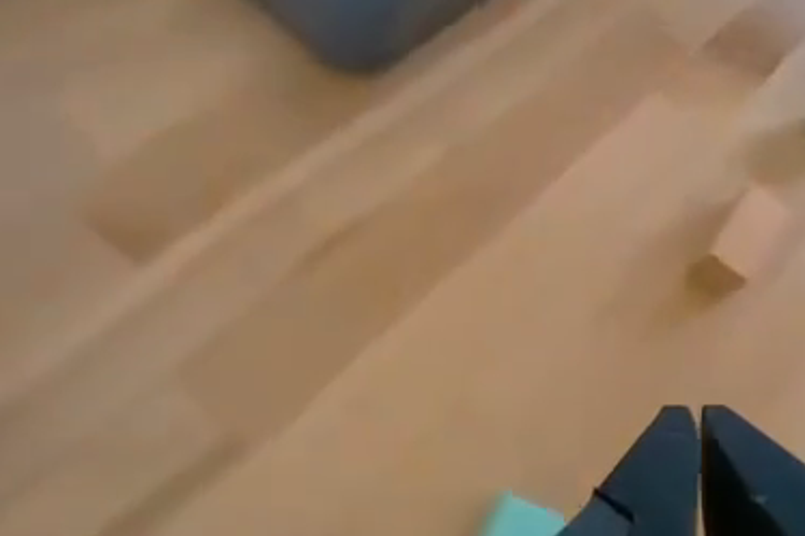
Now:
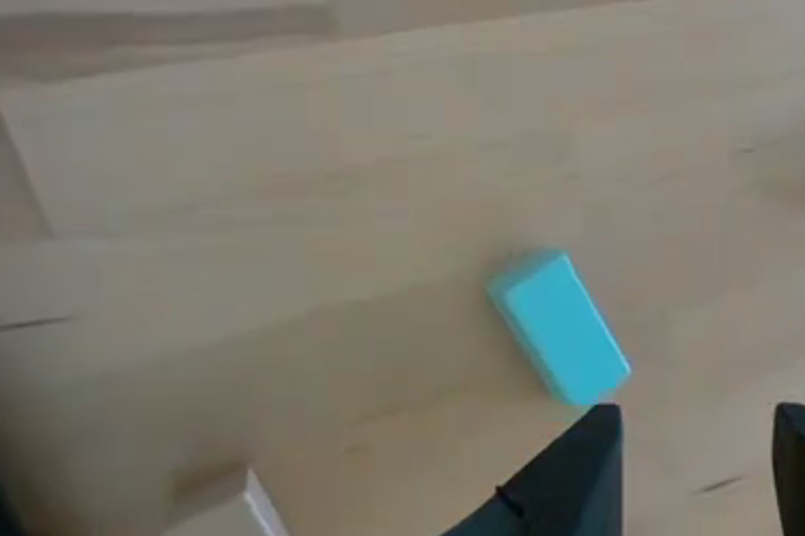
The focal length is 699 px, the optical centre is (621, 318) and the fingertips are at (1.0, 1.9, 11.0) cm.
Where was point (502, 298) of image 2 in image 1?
out of view
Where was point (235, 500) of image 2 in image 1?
out of view
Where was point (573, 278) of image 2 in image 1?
[524, 505]
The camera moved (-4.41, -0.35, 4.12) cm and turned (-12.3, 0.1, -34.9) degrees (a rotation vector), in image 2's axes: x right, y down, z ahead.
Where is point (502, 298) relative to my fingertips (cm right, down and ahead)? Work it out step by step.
In image 1: out of view, so can't triangulate
Depth ≈ 27.4 cm
Right of the camera = (x - centre x) * depth / focal length = (502 - 621) * 27.4 / 699 = -4.7 cm
Down from the camera = (y - centre y) * depth / focal length = (298 - 318) * 27.4 / 699 = -0.8 cm
From the fingertips = (right, down, depth) - fingertips = (-4.7, -0.8, 27.4) - (1.0, 1.9, 11.0) = (-5.7, -2.7, 16.4) cm
Would closing now pinch that exact spot? no
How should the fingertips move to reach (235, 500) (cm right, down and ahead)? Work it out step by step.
In image 1: out of view, so can't triangulate
Depth ≈ 24.5 cm
Right of the camera ≈ -13.7 cm
Down from the camera ≈ 6.5 cm
From the fingertips = (right, down, depth) - fingertips = (-13.7, 6.5, 24.5) - (1.0, 1.9, 11.0) = (-14.7, 4.6, 13.5) cm
Would closing now pinch that exact spot? no
